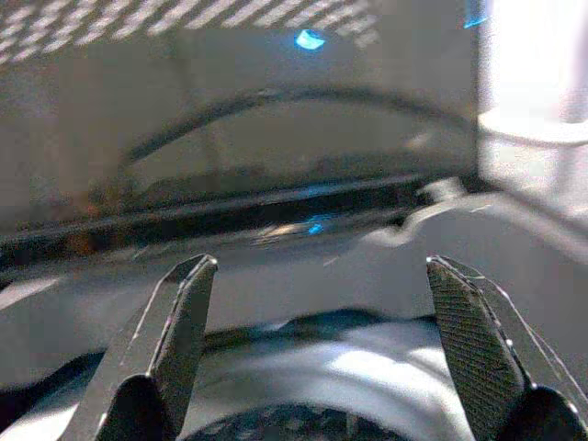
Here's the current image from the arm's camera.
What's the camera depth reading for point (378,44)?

I'd estimate 256 mm.

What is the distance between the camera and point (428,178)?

About 289 mm from the camera.

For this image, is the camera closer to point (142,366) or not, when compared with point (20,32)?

Yes

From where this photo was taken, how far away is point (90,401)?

Approximately 64 mm.

